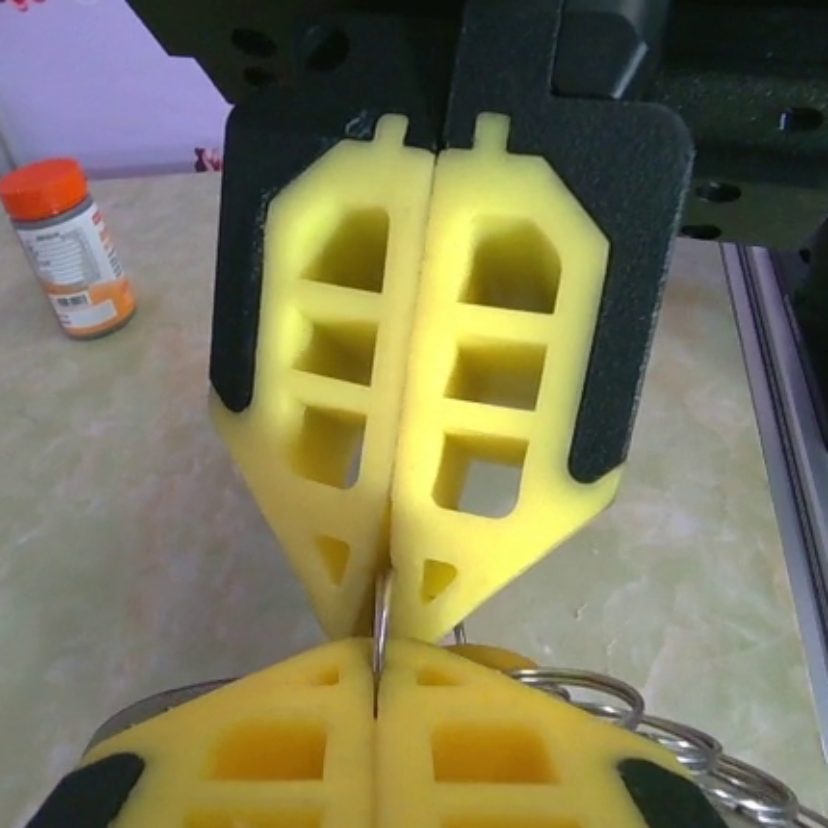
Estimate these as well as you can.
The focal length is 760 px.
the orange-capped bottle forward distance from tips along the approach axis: 15.0 inches.
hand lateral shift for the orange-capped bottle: Left by 7.9 inches.
